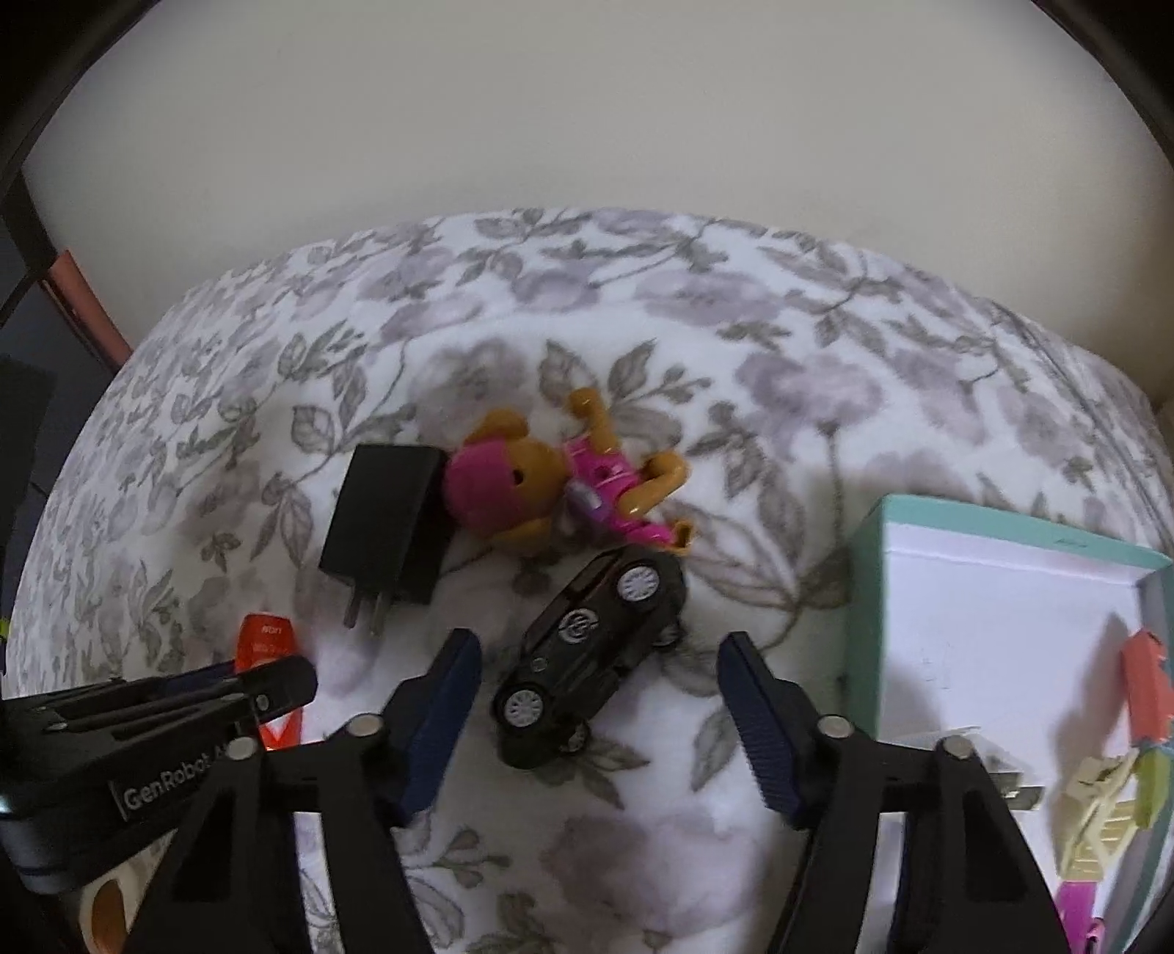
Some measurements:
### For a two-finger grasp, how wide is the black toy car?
1.2 in.

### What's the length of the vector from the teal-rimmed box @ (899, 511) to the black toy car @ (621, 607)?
3.8 in.

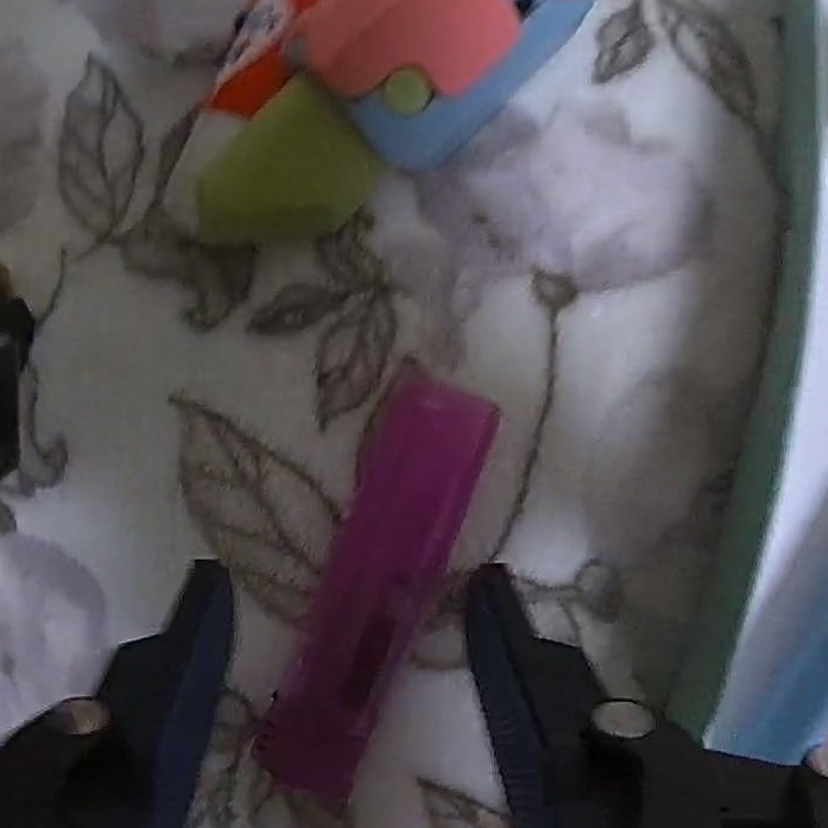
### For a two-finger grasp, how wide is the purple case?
0.8 in.

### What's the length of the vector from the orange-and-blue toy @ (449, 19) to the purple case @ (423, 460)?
3.4 in.

